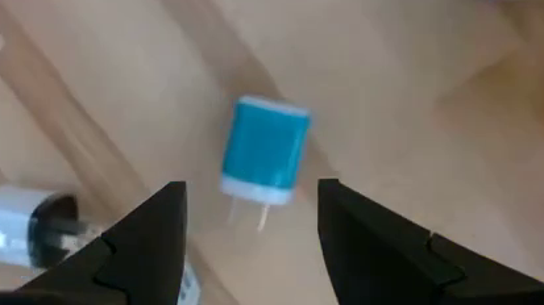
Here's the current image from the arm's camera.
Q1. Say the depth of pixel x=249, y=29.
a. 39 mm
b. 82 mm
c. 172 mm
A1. c

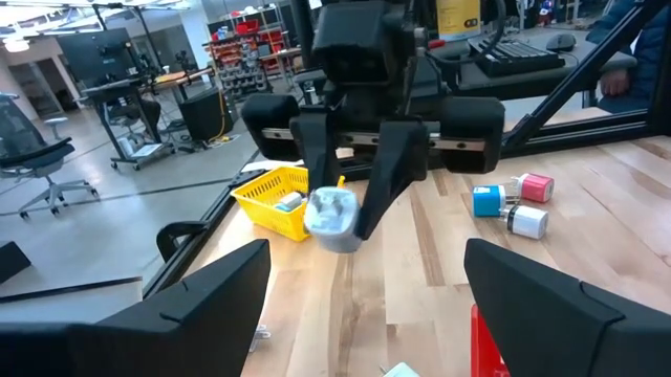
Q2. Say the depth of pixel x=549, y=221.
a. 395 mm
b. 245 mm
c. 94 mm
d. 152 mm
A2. a

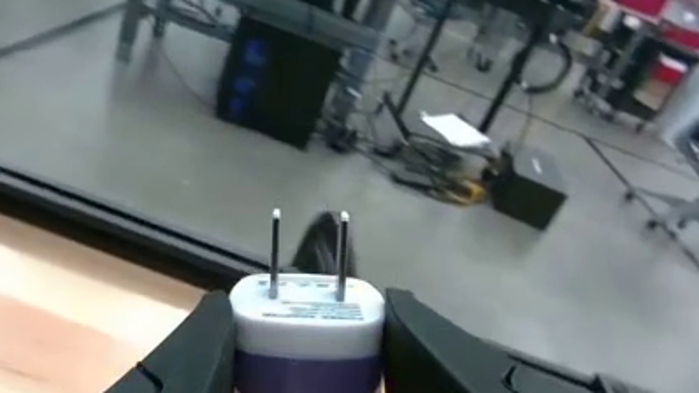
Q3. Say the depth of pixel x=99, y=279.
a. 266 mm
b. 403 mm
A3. a

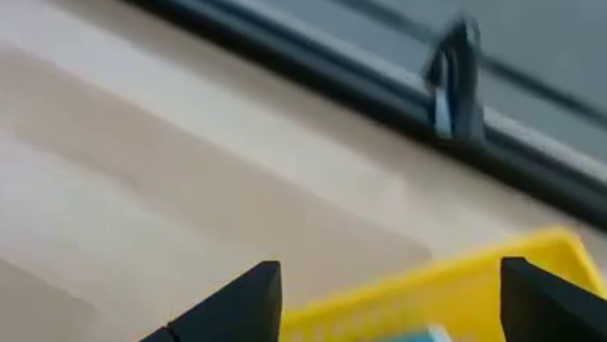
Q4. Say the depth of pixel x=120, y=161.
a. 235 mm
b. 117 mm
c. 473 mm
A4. a

